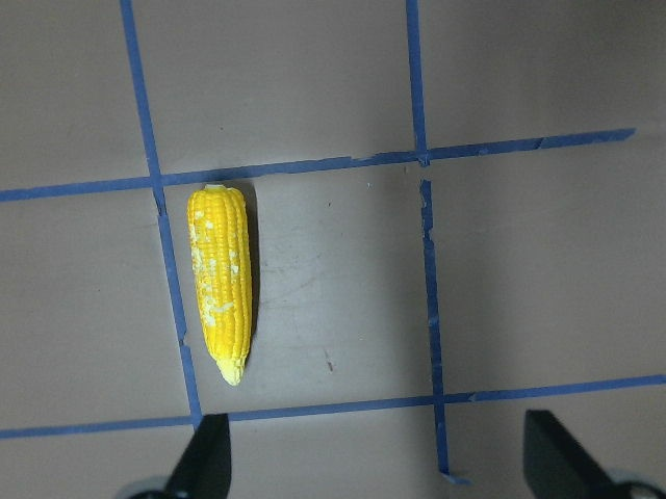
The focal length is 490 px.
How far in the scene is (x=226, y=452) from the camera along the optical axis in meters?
0.13

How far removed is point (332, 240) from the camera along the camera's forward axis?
44.3cm

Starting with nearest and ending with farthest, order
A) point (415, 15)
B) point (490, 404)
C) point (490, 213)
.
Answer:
1. point (415, 15)
2. point (490, 213)
3. point (490, 404)

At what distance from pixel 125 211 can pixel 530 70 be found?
0.37m

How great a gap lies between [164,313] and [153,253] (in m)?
0.06

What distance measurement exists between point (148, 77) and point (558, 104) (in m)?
0.35

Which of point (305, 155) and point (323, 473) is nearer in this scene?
point (305, 155)

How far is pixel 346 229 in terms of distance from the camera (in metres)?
0.44

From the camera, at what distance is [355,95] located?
41.2 centimetres

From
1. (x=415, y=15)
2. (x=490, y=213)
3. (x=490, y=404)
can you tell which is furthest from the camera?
(x=490, y=404)

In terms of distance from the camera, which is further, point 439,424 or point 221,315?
point 439,424

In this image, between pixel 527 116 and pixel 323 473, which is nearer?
pixel 527 116

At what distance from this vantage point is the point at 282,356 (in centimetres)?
47.0

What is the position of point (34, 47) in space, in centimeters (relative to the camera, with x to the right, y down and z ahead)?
(-25.7, -16.8, 40.5)

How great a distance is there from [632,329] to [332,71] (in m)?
0.36

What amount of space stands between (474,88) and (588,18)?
0.11 m

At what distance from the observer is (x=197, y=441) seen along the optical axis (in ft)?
0.41

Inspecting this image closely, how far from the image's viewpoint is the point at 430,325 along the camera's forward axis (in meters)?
0.46

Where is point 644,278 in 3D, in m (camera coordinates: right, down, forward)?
(0.279, 0.028, 0.447)

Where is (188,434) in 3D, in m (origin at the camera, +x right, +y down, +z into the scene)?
(-0.153, 0.187, 0.487)

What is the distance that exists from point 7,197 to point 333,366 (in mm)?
336

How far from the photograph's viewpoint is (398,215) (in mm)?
437

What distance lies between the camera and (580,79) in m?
0.41
